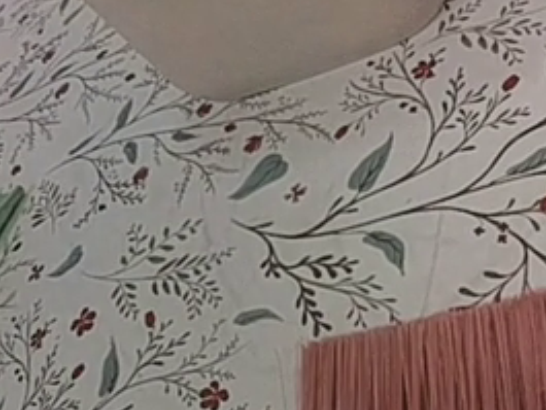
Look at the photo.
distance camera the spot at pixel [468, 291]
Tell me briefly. Somewhere near 255 mm.
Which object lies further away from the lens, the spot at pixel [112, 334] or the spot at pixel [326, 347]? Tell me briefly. My answer is the spot at pixel [112, 334].
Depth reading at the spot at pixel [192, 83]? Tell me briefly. Depth: 386 mm.
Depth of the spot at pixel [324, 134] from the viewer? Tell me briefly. Maybe 343 mm.
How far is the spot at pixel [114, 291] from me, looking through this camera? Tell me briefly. Around 359 mm.
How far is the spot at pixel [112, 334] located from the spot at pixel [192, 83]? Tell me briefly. Estimated: 144 mm.
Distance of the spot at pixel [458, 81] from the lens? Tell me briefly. Approximately 316 mm.
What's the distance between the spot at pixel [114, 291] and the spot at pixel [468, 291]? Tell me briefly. Around 188 mm.
